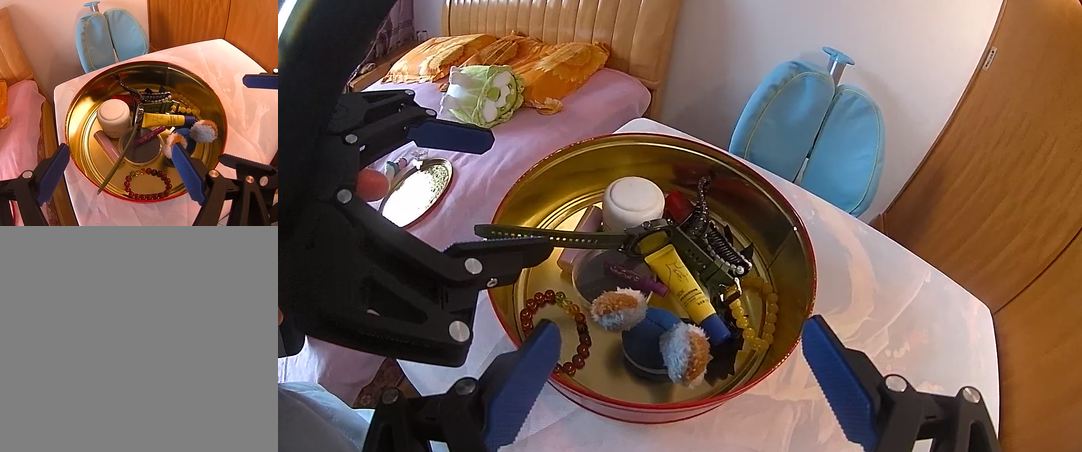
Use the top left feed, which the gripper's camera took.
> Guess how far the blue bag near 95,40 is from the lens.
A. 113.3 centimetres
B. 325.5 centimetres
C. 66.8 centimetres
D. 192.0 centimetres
C.
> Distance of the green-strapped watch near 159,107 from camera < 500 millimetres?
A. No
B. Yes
B.
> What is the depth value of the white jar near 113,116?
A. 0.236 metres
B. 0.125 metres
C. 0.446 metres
A.
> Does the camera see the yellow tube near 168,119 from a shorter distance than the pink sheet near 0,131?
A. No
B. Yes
B.
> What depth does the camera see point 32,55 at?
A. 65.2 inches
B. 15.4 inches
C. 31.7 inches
C.
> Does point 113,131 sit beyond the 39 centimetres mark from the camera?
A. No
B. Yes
A.
